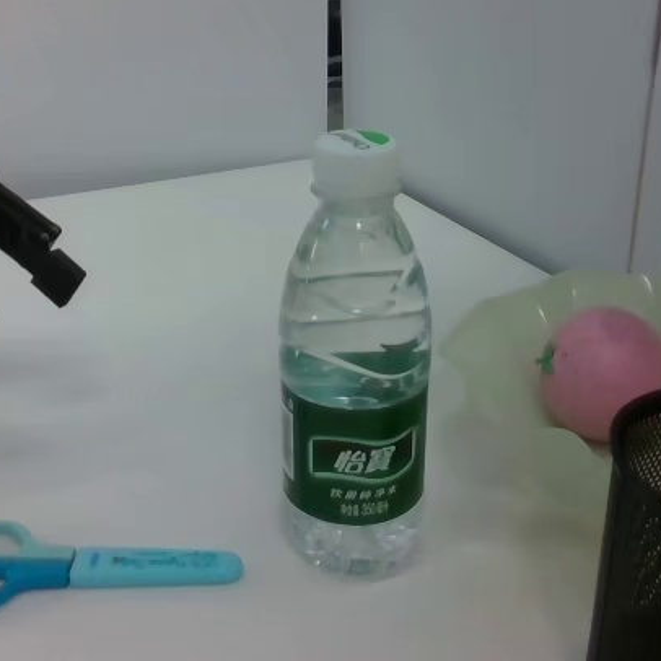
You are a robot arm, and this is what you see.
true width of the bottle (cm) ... 5.6
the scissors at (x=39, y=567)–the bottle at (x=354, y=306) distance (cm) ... 16.9
